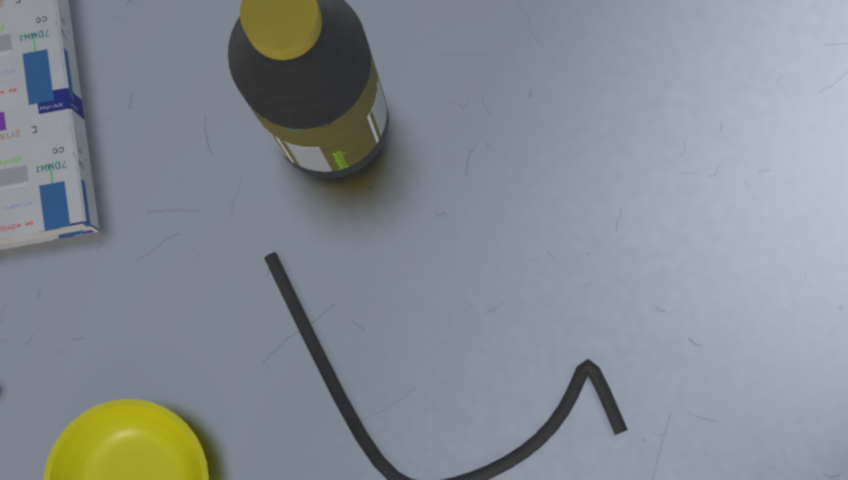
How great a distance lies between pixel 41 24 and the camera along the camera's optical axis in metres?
0.673

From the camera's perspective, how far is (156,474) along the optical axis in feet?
2.132

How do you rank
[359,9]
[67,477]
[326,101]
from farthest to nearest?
[359,9]
[67,477]
[326,101]

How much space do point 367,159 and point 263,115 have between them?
10.1 cm

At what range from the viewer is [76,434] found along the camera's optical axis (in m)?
0.643

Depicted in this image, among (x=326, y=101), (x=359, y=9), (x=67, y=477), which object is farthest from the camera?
(x=359, y=9)

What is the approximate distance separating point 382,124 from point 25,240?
0.187 metres

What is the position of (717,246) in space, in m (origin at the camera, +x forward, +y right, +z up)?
(0.658, 0.141, -0.003)

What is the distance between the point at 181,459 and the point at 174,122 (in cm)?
16.7

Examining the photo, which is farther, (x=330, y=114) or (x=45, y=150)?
(x=45, y=150)

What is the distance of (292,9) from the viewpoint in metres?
0.522

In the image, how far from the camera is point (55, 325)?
2.196 feet

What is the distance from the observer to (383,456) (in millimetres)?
646

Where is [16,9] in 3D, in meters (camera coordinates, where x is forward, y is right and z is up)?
(0.675, -0.201, 0.114)

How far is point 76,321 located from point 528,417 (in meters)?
0.225

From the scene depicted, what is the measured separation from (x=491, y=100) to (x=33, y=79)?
0.737ft

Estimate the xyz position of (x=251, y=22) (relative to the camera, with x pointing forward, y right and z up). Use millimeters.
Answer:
(522, -66, 83)

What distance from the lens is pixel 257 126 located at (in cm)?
68.1

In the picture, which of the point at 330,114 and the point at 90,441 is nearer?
the point at 330,114

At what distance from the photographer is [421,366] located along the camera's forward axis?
65.6cm

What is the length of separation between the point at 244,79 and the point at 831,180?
0.954ft

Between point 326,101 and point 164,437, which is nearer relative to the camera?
point 326,101

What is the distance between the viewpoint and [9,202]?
65.8 centimetres
